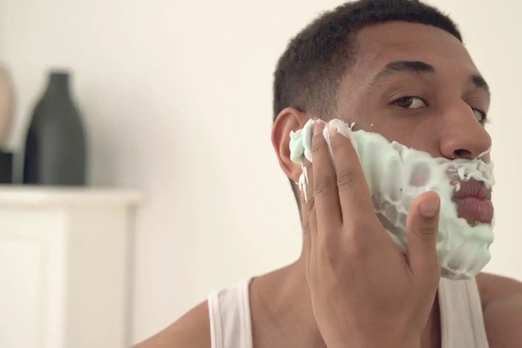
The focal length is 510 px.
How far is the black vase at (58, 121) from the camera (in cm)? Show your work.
Edges: (55, 71), (54, 185)
Actual span: about 30.6 cm
Span in the image = sqrt((55 - 54)^2 + (185 - 71)^2) = 114 px
Distance from the camera = focal length * actual span / span in the image = 510 * 30.6 / 114 = 136.9 cm
